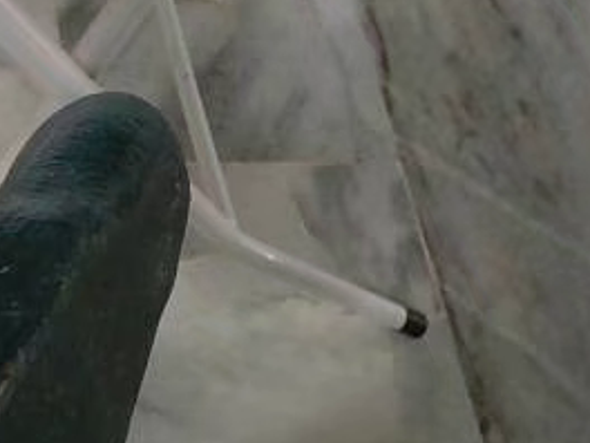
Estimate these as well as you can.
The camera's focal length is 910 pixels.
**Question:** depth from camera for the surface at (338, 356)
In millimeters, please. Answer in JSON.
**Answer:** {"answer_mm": 927}

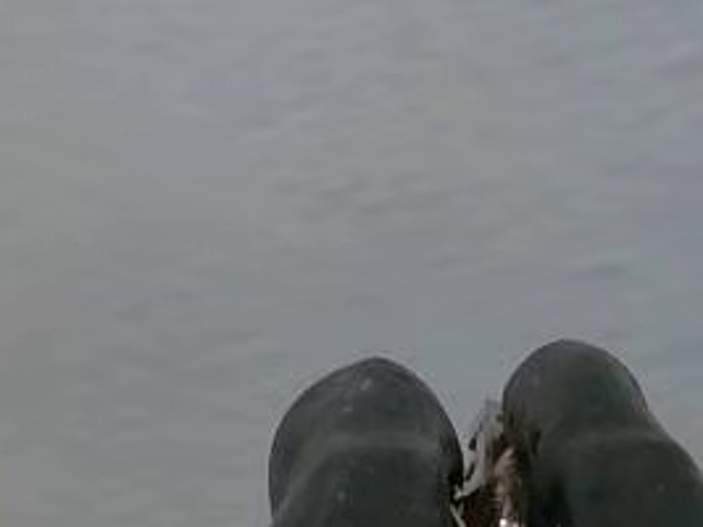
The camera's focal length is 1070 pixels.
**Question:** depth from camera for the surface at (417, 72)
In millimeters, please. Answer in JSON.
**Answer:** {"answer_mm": 153}

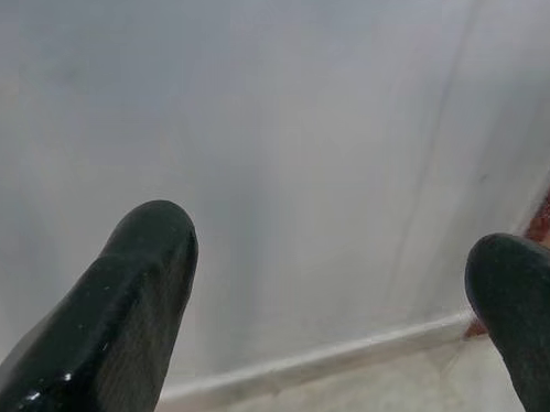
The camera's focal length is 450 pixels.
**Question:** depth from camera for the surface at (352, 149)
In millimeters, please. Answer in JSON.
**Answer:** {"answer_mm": 622}

